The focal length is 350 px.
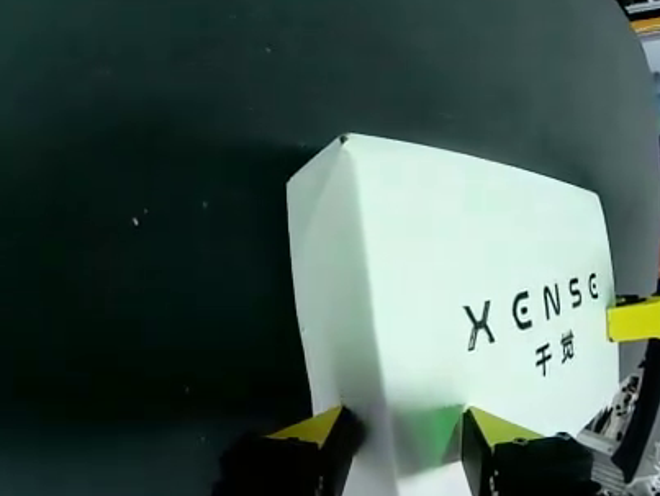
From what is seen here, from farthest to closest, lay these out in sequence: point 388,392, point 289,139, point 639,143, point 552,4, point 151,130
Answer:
point 639,143 → point 552,4 → point 289,139 → point 151,130 → point 388,392

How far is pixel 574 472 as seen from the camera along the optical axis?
4.9cm

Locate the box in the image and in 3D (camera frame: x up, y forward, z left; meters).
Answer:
(439, 311), at (-0.019, 0.098, -0.032)

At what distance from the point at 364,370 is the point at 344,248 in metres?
0.036

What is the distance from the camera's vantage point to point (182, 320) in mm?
120

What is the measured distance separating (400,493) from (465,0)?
0.265 metres

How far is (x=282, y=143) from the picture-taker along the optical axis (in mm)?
134

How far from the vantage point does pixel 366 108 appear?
0.149 metres

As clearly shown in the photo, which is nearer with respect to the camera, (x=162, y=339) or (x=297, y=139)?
(x=162, y=339)

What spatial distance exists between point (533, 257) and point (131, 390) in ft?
0.557

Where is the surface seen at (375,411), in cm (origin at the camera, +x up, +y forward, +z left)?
(-4.6, 9.0, -1.2)

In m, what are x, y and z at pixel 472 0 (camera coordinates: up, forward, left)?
(0.172, 0.177, -0.082)

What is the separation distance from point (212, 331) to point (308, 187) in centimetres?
6.4

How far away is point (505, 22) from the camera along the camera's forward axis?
19.1 centimetres

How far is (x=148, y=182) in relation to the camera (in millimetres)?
113

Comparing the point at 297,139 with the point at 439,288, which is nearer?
the point at 439,288

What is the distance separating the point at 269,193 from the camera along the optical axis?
13.3 cm

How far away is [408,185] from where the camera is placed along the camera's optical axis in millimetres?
99
